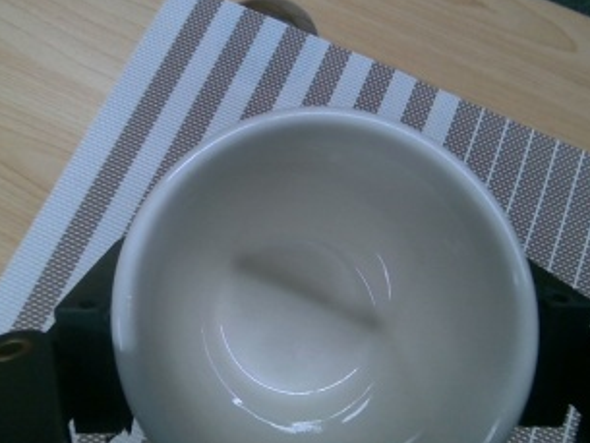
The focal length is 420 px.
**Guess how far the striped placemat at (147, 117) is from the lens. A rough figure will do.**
19 centimetres.

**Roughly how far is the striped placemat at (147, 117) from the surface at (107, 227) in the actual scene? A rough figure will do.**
5 centimetres.

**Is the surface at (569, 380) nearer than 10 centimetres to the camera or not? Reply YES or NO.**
YES.

